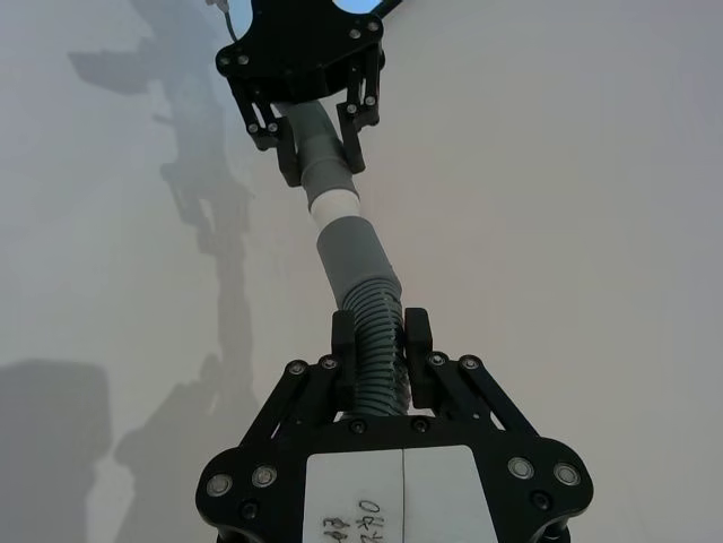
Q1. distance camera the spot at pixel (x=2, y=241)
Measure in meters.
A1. About 0.231 meters

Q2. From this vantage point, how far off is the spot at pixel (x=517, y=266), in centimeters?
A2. About 48.6 centimeters

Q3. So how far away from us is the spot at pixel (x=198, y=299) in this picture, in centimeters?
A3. About 30.3 centimeters

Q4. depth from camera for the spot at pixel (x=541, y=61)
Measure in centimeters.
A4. About 53.2 centimeters

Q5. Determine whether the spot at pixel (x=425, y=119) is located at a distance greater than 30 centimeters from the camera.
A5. Yes

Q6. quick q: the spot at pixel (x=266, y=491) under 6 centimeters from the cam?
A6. No

